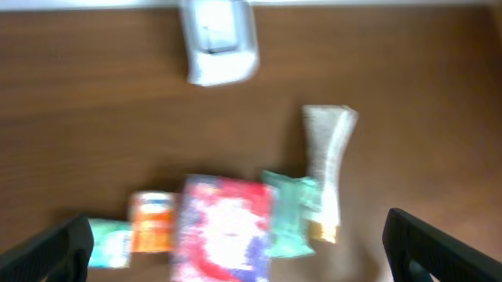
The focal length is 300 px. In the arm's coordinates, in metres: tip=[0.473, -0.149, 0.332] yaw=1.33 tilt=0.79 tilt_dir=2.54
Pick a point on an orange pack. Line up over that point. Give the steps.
Orange pack: at (153, 203)
Where the gripper would land: (156, 207)
Error right in the picture ≈ -0.004 m
Error up in the picture ≈ 0.005 m
Picture right, in the arm's axes = (cos(yaw), sin(yaw)) = (cos(1.33), sin(1.33)) = (0.238, 0.971)
Picture up, in the arm's axes = (-sin(yaw), cos(yaw)) = (-0.971, 0.238)
Move = error right × picture right + error up × picture up = -0.004 × (0.238, 0.971) + 0.005 × (-0.971, 0.238) = (-0.006, -0.003) m
Goal = tip + move = (0.473, -0.149) + (-0.006, -0.003) = (0.467, -0.152) m
Distance to move = √((-0.006)² + (-0.003)²) = 0.007 m
Lined up before the move (within 0.02 m)? 0.007 < 0.02, so yes
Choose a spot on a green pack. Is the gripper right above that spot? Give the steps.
Green pack: at (296, 190)
Where the gripper would land: (156, 207)
Error right in the picture ≈ 0.206 m
Error up in the picture ≈ 0.027 m
Picture right, in the arm's axes = (cos(yaw), sin(yaw)) = (cos(1.33), sin(1.33)) = (0.238, 0.971)
Picture up, in the arm's axes = (-sin(yaw), cos(yaw)) = (-0.971, 0.238)
Move = error right × picture right + error up × picture up = 0.206 × (0.238, 0.971) + 0.027 × (-0.971, 0.238) = (0.023, 0.206) m
Goal = tip + move = (0.473, -0.149) + (0.023, 0.206) = (0.496, 0.057) m
Distance to move = √(0.023² + 0.206²) = 0.207 m
Lined up (within 0.02 m)? 0.207 ≥ 0.02, so no
